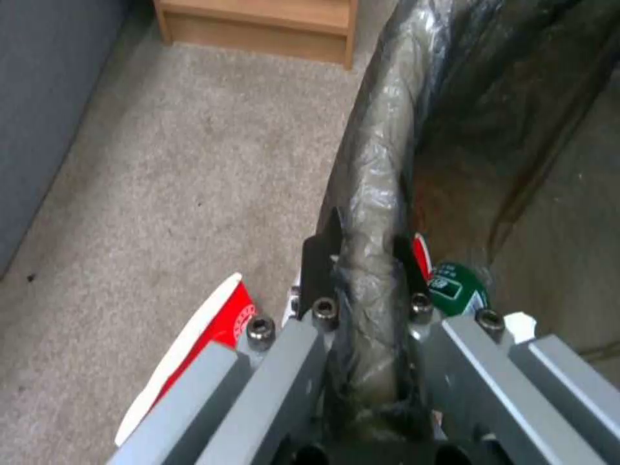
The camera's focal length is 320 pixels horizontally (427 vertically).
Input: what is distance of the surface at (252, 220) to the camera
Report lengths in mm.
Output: 491 mm
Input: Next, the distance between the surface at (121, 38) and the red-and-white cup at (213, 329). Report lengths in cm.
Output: 58.3 cm
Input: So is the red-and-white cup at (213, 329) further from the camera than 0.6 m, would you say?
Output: no
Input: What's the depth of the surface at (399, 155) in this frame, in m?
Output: 0.117 m
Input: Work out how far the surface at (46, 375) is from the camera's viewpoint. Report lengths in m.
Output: 0.380 m
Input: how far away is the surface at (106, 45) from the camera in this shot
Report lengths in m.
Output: 0.616 m
